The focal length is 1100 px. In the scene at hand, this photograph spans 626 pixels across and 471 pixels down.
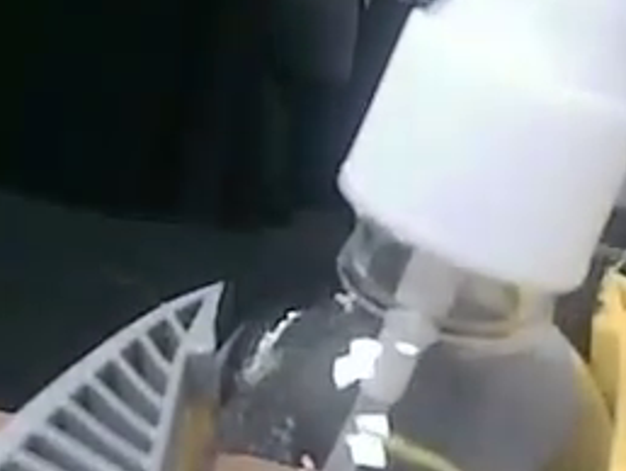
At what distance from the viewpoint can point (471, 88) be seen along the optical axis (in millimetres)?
95

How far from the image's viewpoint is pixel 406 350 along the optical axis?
10.2 cm

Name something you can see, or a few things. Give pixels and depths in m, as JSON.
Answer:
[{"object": "held bottle", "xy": [476, 389], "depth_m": 0.102}]

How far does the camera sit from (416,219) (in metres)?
0.099

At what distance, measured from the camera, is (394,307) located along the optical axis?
0.103 meters

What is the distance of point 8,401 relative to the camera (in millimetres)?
237

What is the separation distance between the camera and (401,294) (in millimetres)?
103

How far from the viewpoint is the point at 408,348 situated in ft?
0.335
